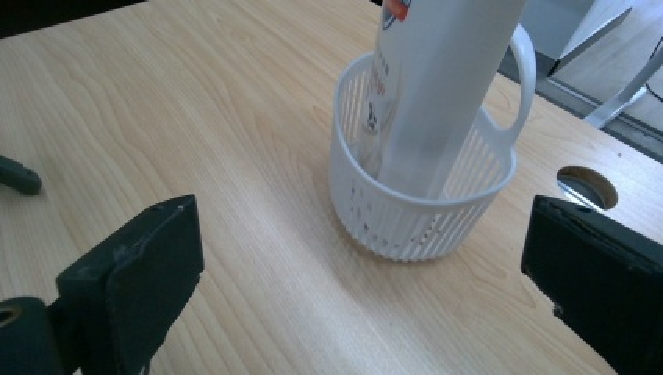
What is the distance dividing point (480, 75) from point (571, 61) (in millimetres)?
1729

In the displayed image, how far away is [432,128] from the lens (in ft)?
0.546

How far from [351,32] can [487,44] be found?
1.130ft

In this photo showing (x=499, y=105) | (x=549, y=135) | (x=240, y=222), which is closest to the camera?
(x=240, y=222)

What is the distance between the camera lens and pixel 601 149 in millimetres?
326

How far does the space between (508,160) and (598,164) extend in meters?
0.196

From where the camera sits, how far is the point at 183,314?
22.0cm

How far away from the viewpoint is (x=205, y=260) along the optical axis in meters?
0.243

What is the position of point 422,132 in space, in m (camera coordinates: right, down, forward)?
(0.046, -0.027, 0.169)

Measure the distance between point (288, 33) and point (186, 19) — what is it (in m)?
0.139

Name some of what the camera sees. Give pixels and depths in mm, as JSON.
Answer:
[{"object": "loop handle", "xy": [526, 71], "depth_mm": 169}, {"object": "basket", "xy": [407, 211], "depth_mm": 184}]

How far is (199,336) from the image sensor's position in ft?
0.697

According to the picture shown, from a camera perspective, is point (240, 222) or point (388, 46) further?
point (240, 222)

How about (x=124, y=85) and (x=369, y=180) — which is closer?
(x=369, y=180)

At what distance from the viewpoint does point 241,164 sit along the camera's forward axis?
0.298 metres

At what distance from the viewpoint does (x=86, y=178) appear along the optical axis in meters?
0.284

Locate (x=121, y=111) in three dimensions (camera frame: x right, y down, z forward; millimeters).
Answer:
(-208, -75, 335)

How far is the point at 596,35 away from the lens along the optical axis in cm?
150.0
